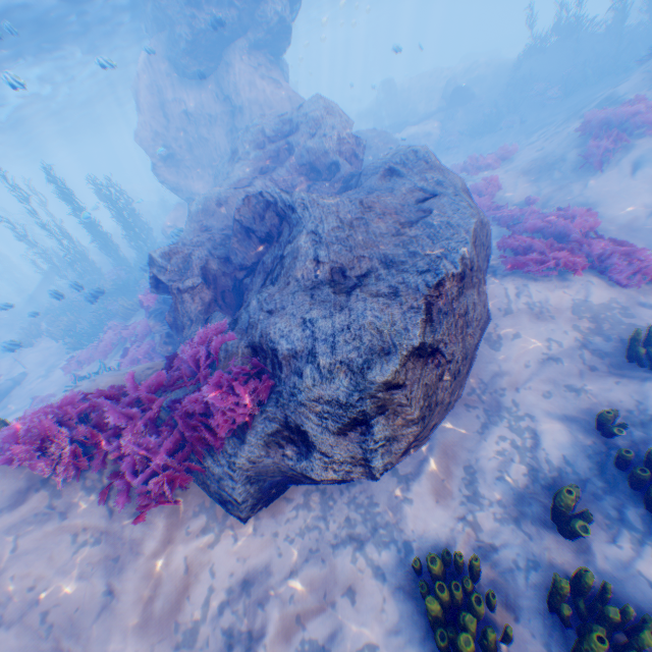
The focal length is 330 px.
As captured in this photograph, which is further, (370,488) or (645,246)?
(645,246)

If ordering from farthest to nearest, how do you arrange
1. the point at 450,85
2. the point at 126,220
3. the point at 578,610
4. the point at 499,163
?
1. the point at 450,85
2. the point at 126,220
3. the point at 499,163
4. the point at 578,610

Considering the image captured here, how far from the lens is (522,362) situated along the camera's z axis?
6.45 metres

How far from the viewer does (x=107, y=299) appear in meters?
19.0

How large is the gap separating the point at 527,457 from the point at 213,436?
484 cm

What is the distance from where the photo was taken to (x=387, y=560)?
426 cm

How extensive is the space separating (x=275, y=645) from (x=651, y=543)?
4.69 metres

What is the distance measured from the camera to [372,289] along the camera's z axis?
189 inches

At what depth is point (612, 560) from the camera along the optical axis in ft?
12.8

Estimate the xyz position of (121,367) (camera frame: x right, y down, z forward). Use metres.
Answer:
(-7.53, 1.52, 12.02)

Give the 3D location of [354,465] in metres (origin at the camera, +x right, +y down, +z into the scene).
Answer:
(0.36, 1.77, 4.15)

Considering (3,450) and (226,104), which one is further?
(226,104)

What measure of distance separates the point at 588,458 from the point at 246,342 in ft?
18.1

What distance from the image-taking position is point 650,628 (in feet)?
10.4

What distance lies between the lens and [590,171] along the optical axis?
36.6 feet

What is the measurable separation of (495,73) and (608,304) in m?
26.4

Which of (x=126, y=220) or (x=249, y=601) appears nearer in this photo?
(x=249, y=601)

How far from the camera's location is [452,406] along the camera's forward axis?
6203 millimetres

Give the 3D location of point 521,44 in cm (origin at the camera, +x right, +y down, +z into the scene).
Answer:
(2691, -3886, 4497)

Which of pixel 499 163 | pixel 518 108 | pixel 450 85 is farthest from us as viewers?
pixel 450 85

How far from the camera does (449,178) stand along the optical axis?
7.63 metres

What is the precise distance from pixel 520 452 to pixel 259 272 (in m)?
6.07

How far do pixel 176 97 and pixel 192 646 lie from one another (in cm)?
2271
